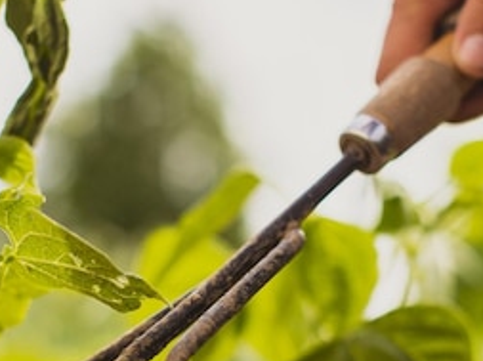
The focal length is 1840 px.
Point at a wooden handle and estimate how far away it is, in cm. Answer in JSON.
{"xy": [407, 106], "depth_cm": 70.9}
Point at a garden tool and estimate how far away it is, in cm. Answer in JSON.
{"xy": [279, 241], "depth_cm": 62.5}
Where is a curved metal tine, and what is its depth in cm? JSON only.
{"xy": [197, 310], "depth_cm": 60.1}
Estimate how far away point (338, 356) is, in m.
0.83
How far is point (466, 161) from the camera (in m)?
0.99
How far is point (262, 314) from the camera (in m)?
0.98
